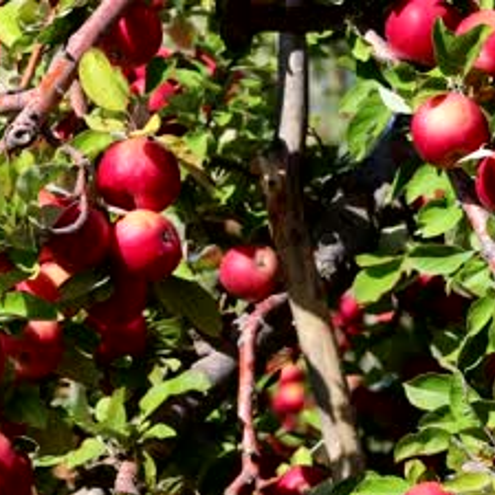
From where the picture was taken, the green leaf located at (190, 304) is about 7.9 feet away.
